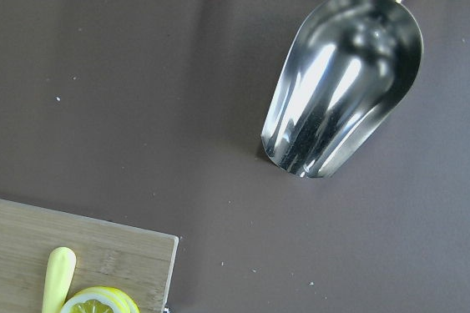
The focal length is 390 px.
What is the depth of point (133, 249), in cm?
33.1
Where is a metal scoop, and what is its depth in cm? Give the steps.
Position in the image: (351, 64)
Endpoints: (285, 61), (394, 106)
Span in pixels = √((394 − 285)² + (106 − 61)²) = 118 px
Real span ≈ 9.3 cm
Distance from the camera = focal length × real span / span in pixels = 390 × 9.3 / 118 = 30.7 cm
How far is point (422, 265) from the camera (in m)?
0.341
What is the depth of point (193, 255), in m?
0.346
